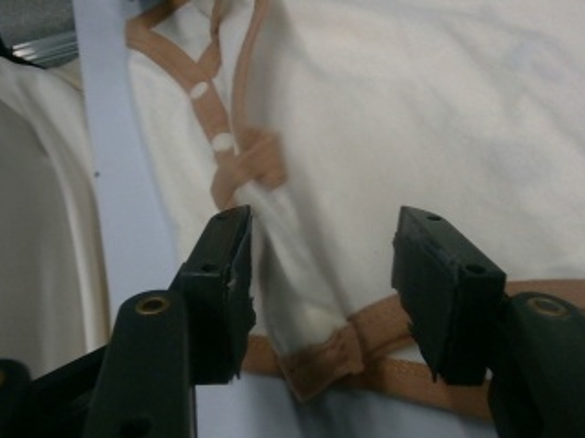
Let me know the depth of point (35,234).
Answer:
0.171 metres.
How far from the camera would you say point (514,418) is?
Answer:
0.065 metres.
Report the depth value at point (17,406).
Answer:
0.049 metres.
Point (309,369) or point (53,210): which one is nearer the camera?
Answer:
Point (309,369).
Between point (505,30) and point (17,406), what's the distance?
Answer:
0.213 metres.
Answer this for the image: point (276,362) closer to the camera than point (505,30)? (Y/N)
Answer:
Y.
